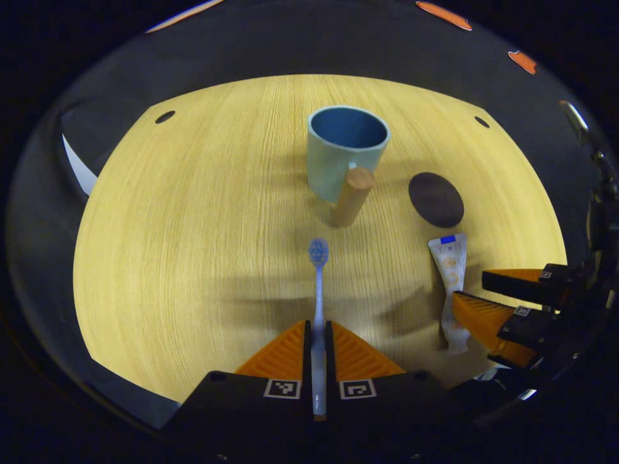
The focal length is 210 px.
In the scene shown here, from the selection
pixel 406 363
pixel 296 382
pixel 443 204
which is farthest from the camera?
pixel 443 204

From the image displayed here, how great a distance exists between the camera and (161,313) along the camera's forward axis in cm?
20.0

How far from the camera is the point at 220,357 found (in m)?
0.186

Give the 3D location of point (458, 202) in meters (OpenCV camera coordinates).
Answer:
(0.241, -0.055, 0.266)

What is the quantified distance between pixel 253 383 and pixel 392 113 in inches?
20.39

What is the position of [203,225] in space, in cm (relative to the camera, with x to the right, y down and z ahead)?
(-14.4, -1.1, 25.1)

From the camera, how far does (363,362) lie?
8.4 centimetres

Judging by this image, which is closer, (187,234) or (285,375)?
(285,375)

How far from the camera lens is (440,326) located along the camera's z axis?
19.7cm

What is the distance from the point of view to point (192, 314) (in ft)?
0.669

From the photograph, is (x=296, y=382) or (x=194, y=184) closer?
(x=296, y=382)

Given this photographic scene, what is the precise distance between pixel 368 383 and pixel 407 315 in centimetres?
17.7

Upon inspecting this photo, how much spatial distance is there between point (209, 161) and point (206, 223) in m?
0.135

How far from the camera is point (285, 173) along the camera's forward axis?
11.15 inches

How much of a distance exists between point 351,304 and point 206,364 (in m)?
0.203

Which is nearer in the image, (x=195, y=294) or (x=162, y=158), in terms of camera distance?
(x=195, y=294)

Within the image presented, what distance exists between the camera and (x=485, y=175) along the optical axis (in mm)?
297

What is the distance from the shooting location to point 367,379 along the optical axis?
0.066 m

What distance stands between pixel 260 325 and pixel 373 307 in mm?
131

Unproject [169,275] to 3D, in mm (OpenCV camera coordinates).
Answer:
(-188, 65, 221)

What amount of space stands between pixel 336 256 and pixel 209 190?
21.3 centimetres

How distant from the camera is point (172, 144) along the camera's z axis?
12.78 inches

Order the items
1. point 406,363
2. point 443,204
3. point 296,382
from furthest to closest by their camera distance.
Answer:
1. point 443,204
2. point 406,363
3. point 296,382
